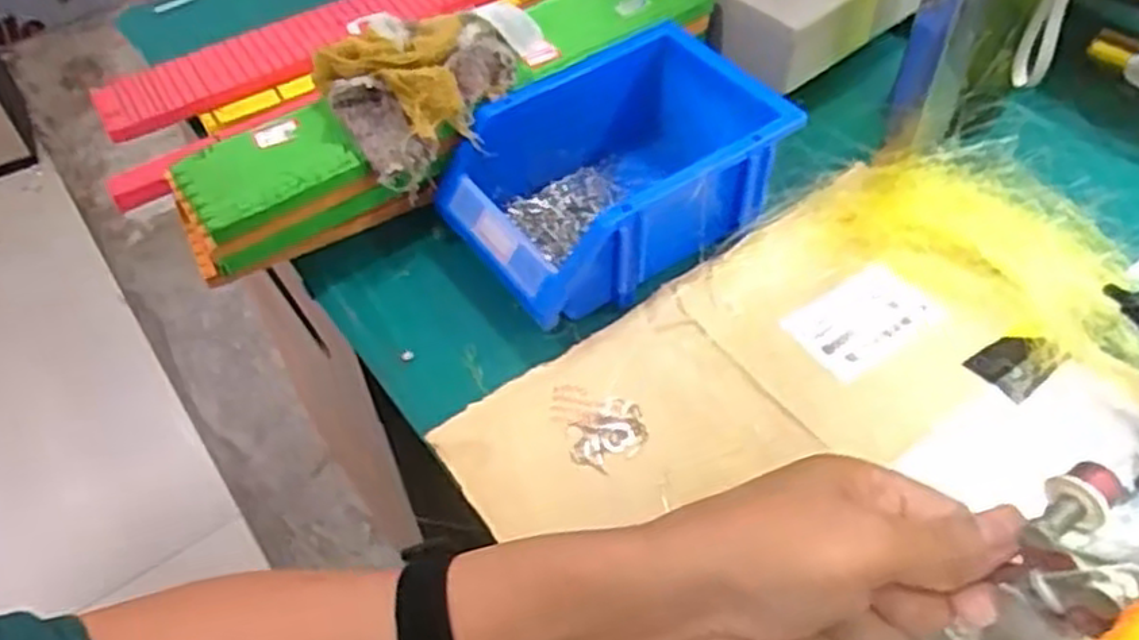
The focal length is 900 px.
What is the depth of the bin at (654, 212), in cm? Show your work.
Edges: (481, 261), (750, 76)
Actual size ≈ 18.9 cm
Size in pixels = √((750 - 481)² + (261 - 76)²) = 326 px
Depth = focal length · actual size / size in pixels = 900 · 18.9 / 326 = 52.2 cm
